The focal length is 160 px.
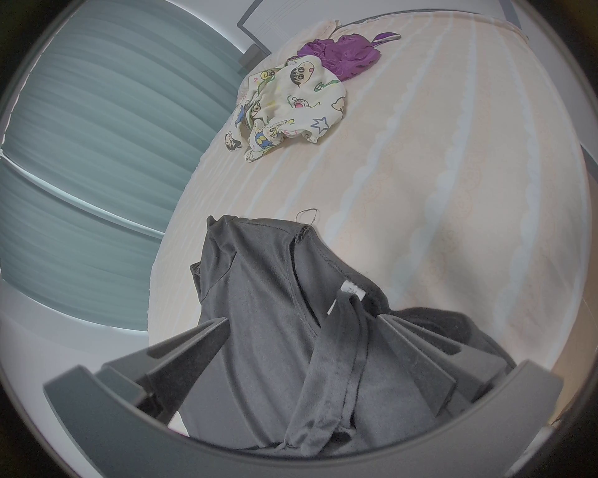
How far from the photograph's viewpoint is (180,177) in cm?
114.5

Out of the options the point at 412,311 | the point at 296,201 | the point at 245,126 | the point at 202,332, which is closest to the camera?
the point at 202,332

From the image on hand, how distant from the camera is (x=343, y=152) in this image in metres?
0.175

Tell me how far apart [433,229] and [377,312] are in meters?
0.074

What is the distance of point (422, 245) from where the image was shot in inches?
3.97

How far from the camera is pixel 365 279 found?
120 millimetres

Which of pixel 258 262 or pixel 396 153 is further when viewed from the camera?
pixel 258 262

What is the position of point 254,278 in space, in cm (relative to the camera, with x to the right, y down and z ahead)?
(-5.2, 4.6, 18.2)

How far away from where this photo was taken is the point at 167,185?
3.631 ft

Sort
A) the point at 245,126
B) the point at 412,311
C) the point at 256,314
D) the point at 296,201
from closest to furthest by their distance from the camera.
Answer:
the point at 412,311 → the point at 256,314 → the point at 296,201 → the point at 245,126

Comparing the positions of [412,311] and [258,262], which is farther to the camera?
[258,262]

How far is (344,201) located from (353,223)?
2.7 centimetres

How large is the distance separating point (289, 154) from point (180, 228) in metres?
0.625

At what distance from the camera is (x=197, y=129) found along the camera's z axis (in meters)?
1.040

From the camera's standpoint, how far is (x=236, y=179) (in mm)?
347

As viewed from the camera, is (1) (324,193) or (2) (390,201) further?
(1) (324,193)

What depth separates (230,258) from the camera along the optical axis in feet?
0.776

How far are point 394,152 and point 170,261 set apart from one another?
31.28 inches

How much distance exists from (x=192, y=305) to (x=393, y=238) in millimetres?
390

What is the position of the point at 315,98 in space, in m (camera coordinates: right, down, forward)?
(0.026, -0.224, 0.206)

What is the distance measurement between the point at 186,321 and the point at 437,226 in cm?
46.7

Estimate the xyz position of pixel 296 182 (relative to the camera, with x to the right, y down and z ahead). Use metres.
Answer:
(-0.002, -0.075, 0.207)

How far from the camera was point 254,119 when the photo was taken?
0.270 meters
